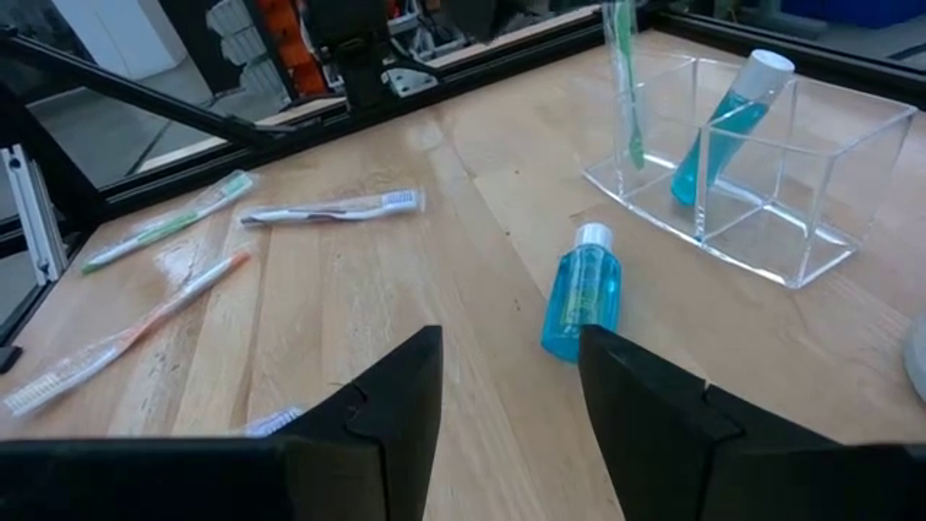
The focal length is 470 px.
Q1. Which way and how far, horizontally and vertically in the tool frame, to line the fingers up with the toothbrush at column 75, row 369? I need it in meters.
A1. Left: 0.29 m and down: 0.13 m.

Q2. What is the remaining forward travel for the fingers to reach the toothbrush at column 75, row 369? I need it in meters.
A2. About 0.18 m.

